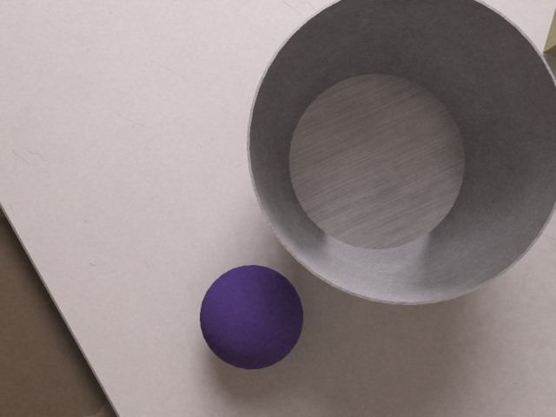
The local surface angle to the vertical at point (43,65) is 90°.
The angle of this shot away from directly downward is 1°.
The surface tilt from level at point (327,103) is 0°.
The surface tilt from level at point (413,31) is 81°.
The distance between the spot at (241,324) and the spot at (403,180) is 152 mm.
